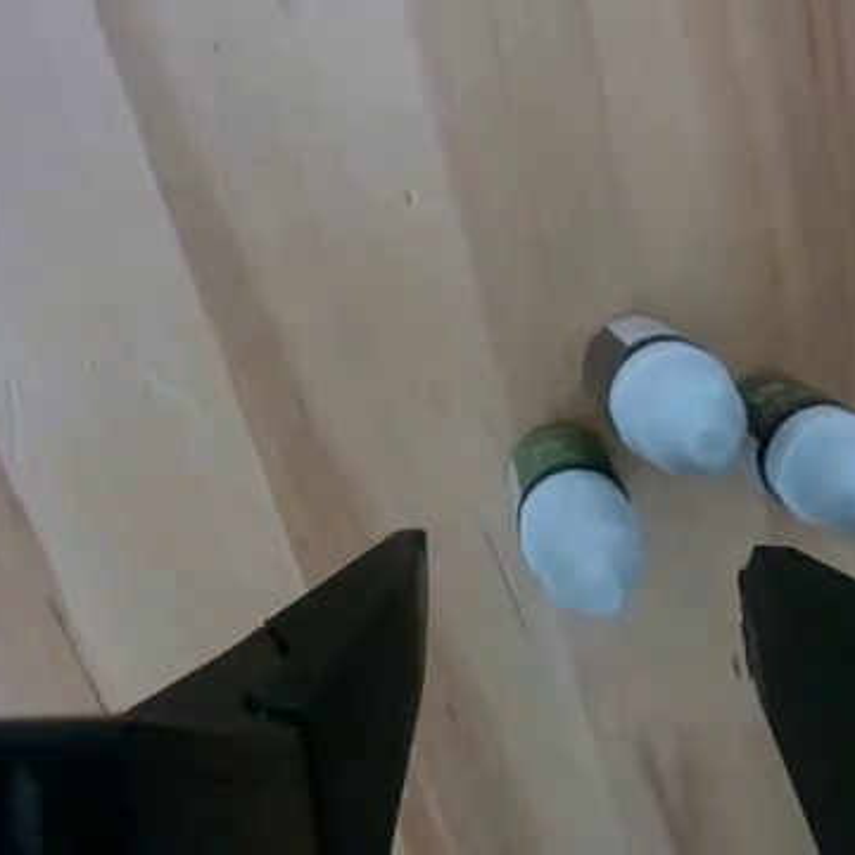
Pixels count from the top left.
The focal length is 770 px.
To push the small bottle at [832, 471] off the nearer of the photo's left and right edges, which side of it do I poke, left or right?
left
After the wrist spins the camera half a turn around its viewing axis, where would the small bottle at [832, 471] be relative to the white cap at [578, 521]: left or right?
left
